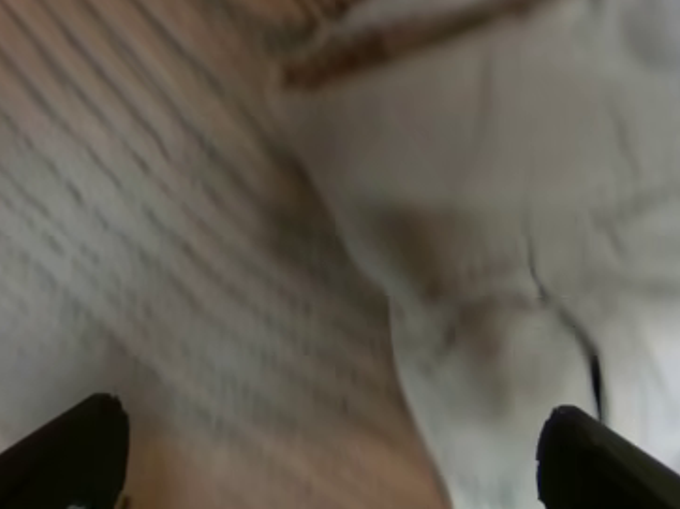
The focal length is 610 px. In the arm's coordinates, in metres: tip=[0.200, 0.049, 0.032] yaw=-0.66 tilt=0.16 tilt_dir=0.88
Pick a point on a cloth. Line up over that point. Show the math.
Cloth: at (641, 165)
Where the gripper would land: (332, 305)
Offset right in the image ≈ 0.065 m
Offset up in the image ≈ 0.033 m
Image right, in the arm's axes = (cos(yaw), sin(yaw)) = (cos(-0.66), sin(-0.66)) = (0.790, -0.613)
Image up, in the arm's axes = (-sin(yaw), cos(yaw)) = (0.613, 0.790)
Move = offset right * image right + offset up * image up = 0.065 * (0.790, -0.613) + 0.033 * (0.613, 0.790) = (0.072, -0.014) m
Goal = tip + move = (0.200, 0.049) + (0.072, -0.014) = (0.272, 0.035) m
Length of the move = sqrt(0.072^2 + (-0.014)^2) = 0.073 m
Lined up to begin with (within 0.02 m)? 0.073 >= 0.02, so no
